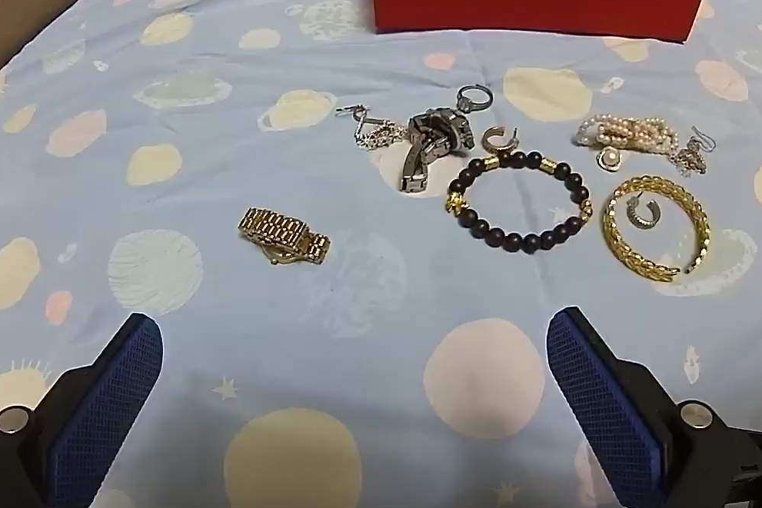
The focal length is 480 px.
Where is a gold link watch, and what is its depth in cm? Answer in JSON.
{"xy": [283, 236], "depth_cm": 20.0}
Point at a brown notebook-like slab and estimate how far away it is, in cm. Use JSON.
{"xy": [16, 18], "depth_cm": 38.8}
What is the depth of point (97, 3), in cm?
40.3
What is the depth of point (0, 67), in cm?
35.5
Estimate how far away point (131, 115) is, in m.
0.28
